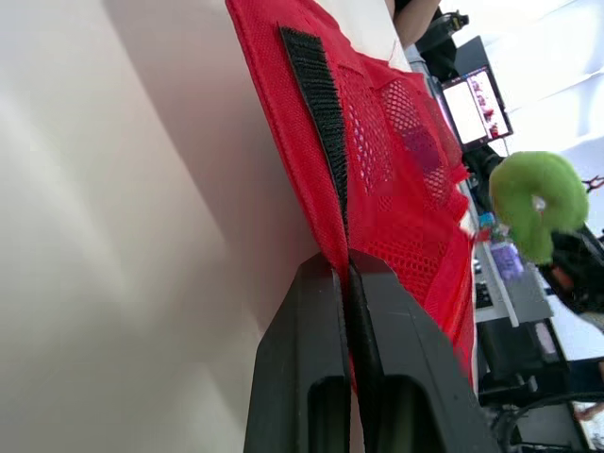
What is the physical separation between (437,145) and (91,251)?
21.8 cm

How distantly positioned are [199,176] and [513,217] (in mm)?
237

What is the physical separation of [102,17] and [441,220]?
0.166 m

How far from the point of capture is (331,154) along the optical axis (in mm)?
94

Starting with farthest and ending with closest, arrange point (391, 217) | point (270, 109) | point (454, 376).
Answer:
1. point (391, 217)
2. point (270, 109)
3. point (454, 376)

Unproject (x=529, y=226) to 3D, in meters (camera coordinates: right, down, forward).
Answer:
(0.160, -0.002, 0.259)

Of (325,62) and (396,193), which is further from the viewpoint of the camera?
(396,193)

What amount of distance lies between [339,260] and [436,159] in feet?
0.592

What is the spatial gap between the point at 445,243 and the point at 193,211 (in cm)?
12.4

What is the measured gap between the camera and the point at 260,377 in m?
0.062

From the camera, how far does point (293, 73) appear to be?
0.306ft

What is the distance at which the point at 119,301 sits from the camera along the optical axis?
0.258 feet

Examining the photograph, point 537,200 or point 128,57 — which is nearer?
point 128,57

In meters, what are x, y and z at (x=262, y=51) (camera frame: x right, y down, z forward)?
(-0.010, -0.043, 0.088)

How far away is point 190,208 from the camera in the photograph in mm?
100

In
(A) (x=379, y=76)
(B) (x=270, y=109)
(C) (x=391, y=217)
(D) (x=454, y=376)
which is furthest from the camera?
(A) (x=379, y=76)

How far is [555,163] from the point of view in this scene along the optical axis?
0.232 m

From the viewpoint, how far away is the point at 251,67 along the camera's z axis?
0.283ft

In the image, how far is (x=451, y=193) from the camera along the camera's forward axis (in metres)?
0.238

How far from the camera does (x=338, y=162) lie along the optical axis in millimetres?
96

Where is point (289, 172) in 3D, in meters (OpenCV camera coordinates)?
(-0.003, -0.013, 0.086)

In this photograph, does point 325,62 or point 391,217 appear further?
point 391,217
